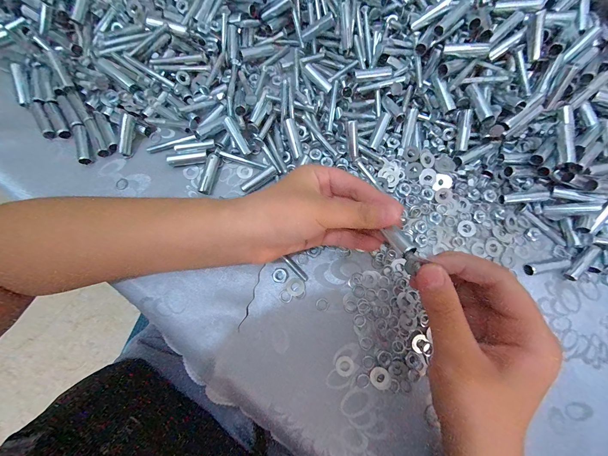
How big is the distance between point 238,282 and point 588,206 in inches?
13.36

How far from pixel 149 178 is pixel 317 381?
0.251 m

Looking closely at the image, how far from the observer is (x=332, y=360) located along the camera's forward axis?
22.7 centimetres

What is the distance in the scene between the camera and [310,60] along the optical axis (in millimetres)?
295

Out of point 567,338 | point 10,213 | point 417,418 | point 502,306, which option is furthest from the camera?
point 567,338

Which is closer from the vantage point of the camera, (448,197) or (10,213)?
(10,213)

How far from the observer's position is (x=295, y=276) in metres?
0.240

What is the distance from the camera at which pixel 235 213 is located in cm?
17.5

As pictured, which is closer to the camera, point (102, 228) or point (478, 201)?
point (102, 228)

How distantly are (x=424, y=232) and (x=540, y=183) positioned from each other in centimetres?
13.2

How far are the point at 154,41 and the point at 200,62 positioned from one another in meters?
0.046

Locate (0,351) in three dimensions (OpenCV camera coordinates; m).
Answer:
(-0.929, 0.376, 0.785)

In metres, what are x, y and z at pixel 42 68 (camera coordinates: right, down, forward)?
(-0.271, -0.166, 0.266)

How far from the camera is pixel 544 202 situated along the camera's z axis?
257 millimetres

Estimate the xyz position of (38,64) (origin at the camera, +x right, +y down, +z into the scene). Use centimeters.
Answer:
(-27.7, -17.0, 26.7)

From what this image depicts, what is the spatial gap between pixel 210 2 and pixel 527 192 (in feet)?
1.282

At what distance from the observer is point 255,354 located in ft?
0.739

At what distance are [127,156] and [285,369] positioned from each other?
25.7 cm

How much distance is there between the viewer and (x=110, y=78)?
0.833 feet

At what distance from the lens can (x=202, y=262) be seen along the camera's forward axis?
0.200 m

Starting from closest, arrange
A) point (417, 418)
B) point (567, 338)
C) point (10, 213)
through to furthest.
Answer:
point (10, 213) → point (417, 418) → point (567, 338)

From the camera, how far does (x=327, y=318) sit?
235mm

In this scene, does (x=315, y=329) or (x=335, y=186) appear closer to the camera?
(x=335, y=186)
